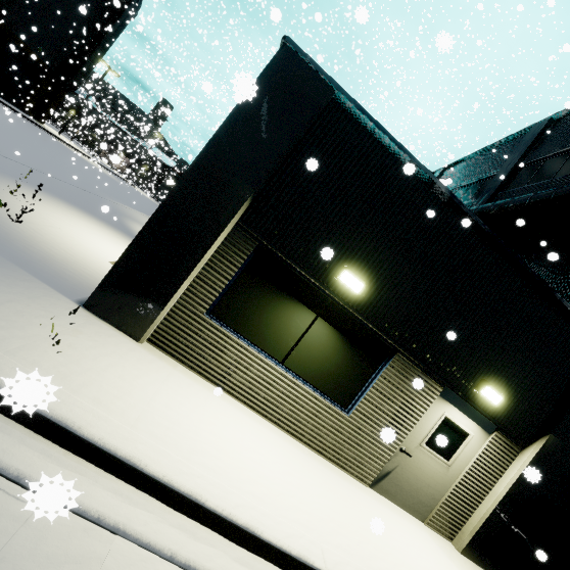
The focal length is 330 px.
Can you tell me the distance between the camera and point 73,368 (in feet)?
11.5

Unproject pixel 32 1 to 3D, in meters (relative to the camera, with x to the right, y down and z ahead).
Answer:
(-20.21, -22.69, 28.34)

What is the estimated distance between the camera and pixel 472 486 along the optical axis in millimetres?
6087

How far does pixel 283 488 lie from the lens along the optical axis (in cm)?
400

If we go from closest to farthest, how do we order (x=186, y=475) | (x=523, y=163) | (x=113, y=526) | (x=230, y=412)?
(x=113, y=526)
(x=186, y=475)
(x=230, y=412)
(x=523, y=163)

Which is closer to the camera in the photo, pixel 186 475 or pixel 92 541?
pixel 92 541

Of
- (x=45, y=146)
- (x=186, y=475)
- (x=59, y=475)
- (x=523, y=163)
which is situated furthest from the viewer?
(x=45, y=146)

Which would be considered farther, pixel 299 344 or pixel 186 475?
pixel 299 344

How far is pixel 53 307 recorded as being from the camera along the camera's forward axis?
4350mm

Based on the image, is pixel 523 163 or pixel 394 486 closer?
pixel 394 486

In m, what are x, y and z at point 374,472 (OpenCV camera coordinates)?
(1.66, 3.48, 5.84)

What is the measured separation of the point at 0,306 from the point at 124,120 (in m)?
90.2

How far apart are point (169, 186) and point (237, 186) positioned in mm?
80060

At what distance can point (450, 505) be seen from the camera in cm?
607

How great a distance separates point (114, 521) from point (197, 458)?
3.43ft

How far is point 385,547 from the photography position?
4341 mm

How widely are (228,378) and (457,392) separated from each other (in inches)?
166

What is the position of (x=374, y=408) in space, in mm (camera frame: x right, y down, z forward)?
(1623, 2231, 5740)

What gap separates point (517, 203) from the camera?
10.1 m

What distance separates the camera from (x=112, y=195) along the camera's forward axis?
23960mm

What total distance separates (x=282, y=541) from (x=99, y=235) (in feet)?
30.1

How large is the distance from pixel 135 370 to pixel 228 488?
1.93 metres

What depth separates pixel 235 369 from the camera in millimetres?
5428
